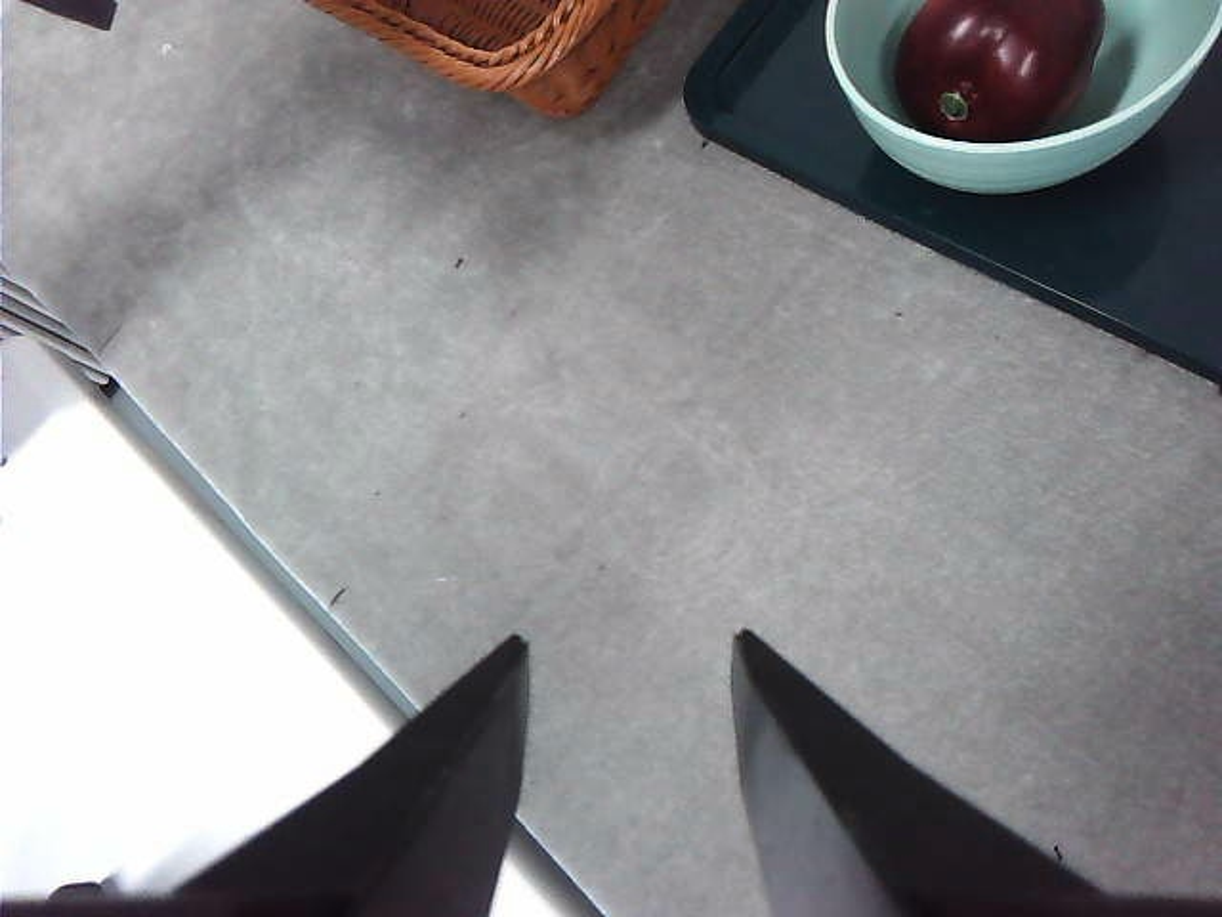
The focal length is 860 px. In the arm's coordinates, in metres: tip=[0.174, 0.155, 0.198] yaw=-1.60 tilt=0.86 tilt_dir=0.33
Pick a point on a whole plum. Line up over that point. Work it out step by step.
Whole plum: at (997, 62)
Where the gripper would land: (834, 762)
Error right in the picture ≈ 0.081 m
Error up in the picture ≈ 0.207 m
Picture right, in the arm's axes = (cos(yaw), sin(yaw)) = (cos(-1.60), sin(-1.60)) = (-0.029, -1.000)
Picture up, in the arm's axes = (-sin(yaw), cos(yaw)) = (1.000, -0.029)
Move = error right × picture right + error up × picture up = 0.081 × (-0.029, -1.000) + 0.207 × (1.000, -0.029) = (0.205, -0.087) m
Goal = tip + move = (0.174, 0.155) + (0.205, -0.087) = (0.379, 0.068) m
Distance to move = √(0.205² + (-0.087)²) = 0.223 m
Lined up to begin with (within 0.02 m)? 0.223 ≥ 0.02, so no
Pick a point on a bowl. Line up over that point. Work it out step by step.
Bowl: at (993, 163)
Where the gripper would land: (834, 762)
Error right in the picture ≈ 0.073 m
Error up in the picture ≈ 0.169 m
Picture right, in the arm's axes = (cos(yaw), sin(yaw)) = (cos(-1.60), sin(-1.60)) = (-0.029, -1.000)
Picture up, in the arm's axes = (-sin(yaw), cos(yaw)) = (1.000, -0.029)
Move = error right × picture right + error up × picture up = 0.073 × (-0.029, -1.000) + 0.169 × (1.000, -0.029) = (0.167, -0.078) m
Goal = tip + move = (0.174, 0.155) + (0.167, -0.078) = (0.341, 0.077) m
Distance to move = √(0.167² + (-0.078)²) = 0.184 m
Lined up to begin with (within 0.02 m)? 0.184 ≥ 0.02, so no
